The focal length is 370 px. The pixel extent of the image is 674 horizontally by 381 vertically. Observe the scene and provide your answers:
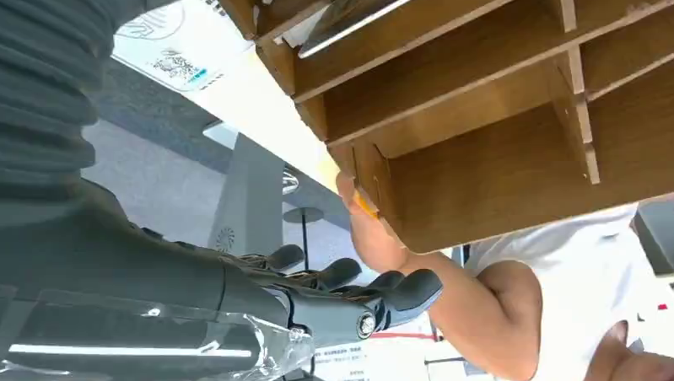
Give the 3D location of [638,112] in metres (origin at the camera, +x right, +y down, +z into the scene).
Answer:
(0.143, -0.037, 0.171)

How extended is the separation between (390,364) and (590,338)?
15.415ft

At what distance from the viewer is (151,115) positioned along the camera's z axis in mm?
1407

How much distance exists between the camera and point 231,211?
4.324 feet

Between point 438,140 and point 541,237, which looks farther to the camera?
point 541,237

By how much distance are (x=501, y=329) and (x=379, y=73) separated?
542 millimetres

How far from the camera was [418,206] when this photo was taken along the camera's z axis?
0.684ft

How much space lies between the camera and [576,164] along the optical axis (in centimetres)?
17.6

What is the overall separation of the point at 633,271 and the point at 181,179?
72.31 inches

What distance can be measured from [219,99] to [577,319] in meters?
0.634

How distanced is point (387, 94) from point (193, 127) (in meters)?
1.506

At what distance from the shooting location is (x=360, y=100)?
0.527ft

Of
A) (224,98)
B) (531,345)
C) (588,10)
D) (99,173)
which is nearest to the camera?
(588,10)

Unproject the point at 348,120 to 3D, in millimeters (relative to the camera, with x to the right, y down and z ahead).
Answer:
(5, -30, 159)

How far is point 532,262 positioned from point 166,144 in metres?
1.502

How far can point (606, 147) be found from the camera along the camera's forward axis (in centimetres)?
17.3

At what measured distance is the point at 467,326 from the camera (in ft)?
1.864

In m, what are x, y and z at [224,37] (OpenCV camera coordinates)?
(-0.059, -0.080, 0.190)

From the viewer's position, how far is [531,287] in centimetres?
59.1

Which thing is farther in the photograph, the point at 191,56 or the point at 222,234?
the point at 222,234

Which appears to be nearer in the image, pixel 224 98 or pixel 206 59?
pixel 206 59

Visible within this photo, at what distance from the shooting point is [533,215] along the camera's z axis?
0.178m

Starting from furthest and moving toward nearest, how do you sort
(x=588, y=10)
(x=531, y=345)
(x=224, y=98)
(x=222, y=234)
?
(x=222, y=234) > (x=531, y=345) > (x=224, y=98) > (x=588, y=10)
